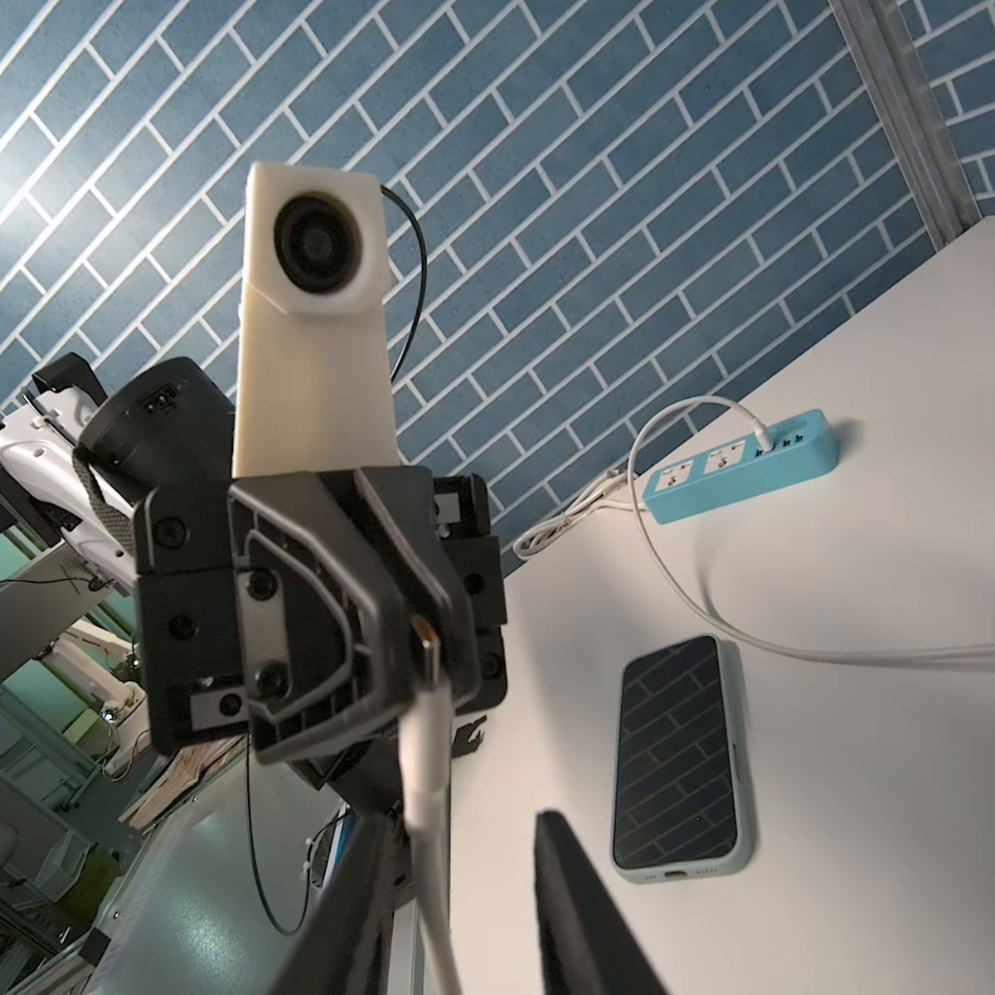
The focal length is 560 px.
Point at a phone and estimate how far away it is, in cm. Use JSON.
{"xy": [681, 810], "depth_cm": 29.4}
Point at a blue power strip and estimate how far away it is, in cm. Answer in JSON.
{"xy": [735, 471], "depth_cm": 47.3}
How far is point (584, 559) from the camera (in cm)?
59.8
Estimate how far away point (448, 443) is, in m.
0.709
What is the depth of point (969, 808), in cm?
22.5
